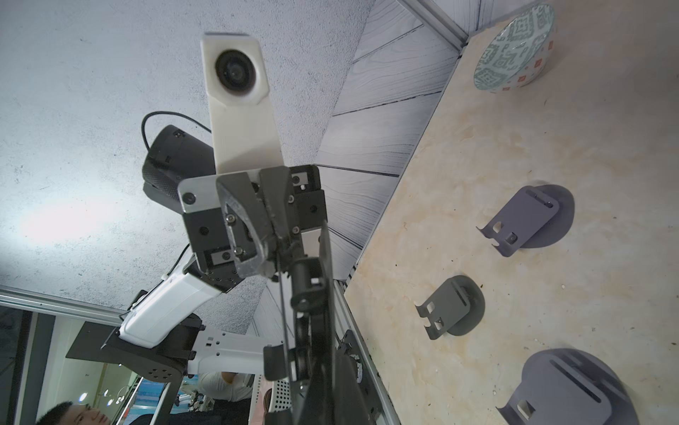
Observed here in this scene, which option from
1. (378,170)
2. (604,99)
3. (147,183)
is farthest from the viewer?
(378,170)

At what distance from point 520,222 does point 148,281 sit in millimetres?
813

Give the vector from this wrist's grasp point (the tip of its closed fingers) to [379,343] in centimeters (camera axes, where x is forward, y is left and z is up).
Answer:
(39.7, -9.2, -17.5)

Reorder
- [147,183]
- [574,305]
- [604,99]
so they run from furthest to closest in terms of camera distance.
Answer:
[604,99] → [574,305] → [147,183]

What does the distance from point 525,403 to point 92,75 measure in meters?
0.864

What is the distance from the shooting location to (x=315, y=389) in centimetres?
7.3

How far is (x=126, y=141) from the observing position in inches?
20.84

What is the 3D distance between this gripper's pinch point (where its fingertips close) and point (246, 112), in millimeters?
133

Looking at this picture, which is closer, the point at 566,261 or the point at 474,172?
the point at 566,261

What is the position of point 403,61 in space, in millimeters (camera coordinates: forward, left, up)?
(603, -176, 389)

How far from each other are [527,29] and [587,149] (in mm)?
219

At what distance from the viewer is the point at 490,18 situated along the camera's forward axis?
0.521 metres

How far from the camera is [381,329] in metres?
0.503

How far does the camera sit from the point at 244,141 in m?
0.147

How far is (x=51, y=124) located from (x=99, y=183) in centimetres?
12.7

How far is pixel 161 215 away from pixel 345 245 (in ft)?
1.611

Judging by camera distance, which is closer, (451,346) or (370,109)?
(451,346)

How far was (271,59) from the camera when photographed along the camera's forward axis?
21.31 inches

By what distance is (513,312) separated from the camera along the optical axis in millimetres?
298

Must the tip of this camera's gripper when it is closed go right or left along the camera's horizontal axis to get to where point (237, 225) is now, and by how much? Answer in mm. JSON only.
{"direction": "left", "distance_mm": 58}

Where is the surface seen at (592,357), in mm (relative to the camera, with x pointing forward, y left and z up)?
(227, -248, -117)

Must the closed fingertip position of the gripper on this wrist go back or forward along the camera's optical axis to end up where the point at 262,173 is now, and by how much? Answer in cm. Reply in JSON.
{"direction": "forward", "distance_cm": 4.8}

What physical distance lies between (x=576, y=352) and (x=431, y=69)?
628 mm

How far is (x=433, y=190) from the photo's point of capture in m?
0.494

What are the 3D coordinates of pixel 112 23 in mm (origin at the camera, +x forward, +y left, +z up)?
(470, 438, 372)

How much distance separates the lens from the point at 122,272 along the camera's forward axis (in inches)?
23.94

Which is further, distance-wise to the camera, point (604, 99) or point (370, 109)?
point (370, 109)
